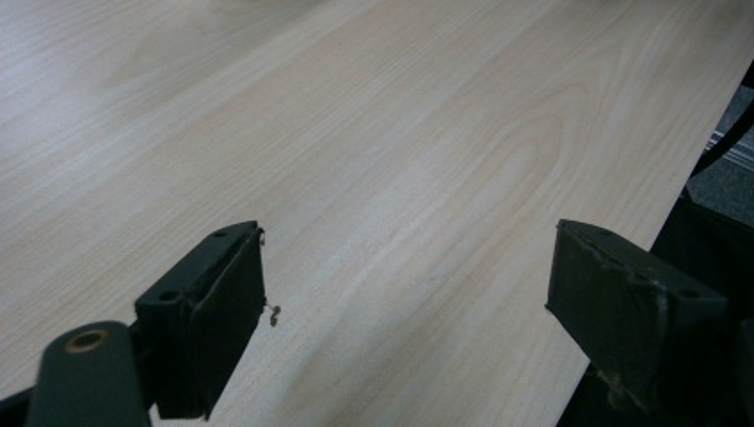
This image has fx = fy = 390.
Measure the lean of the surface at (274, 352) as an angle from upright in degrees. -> 90 degrees.
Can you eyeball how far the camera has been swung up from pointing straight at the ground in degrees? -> 32 degrees.
